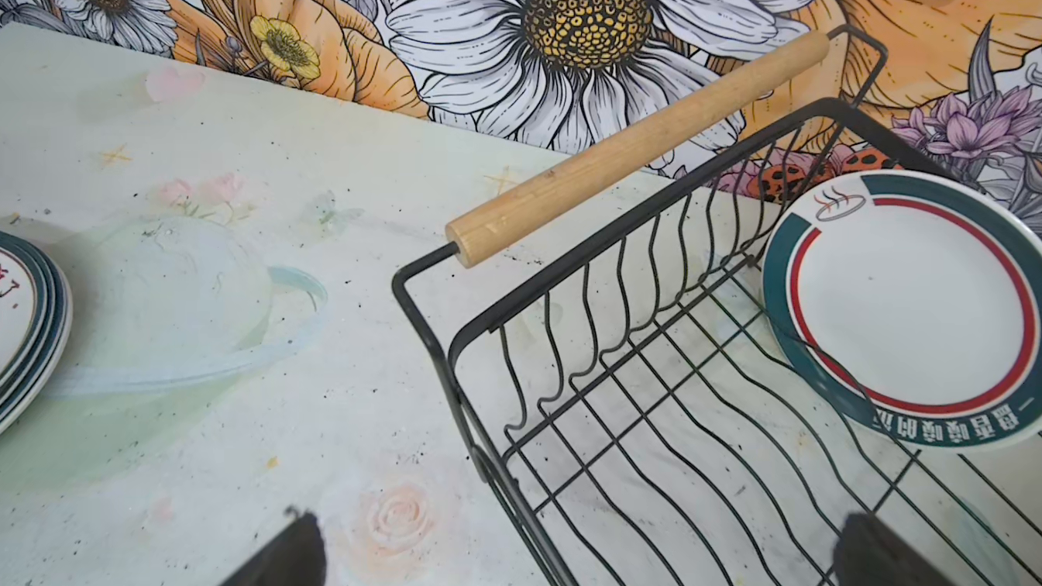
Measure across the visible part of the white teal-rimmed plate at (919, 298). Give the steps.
Physical size ≈ 16.7 cm
Edge pixels: (870, 428), (976, 193)
Apparent size = √((976 − 870)² + (428 − 193)²) = 258 px
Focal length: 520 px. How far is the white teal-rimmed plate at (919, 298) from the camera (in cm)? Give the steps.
Depth = focal length × physical size / apparent size = 520 × 16.7 / 258 = 33.7 cm
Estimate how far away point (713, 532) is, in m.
0.332
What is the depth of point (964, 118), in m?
0.422
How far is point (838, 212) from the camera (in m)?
0.342
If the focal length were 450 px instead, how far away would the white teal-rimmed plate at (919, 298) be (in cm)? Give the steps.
Depth = focal length × physical size / apparent size = 450 × 16.7 / 258 = 29.1 cm
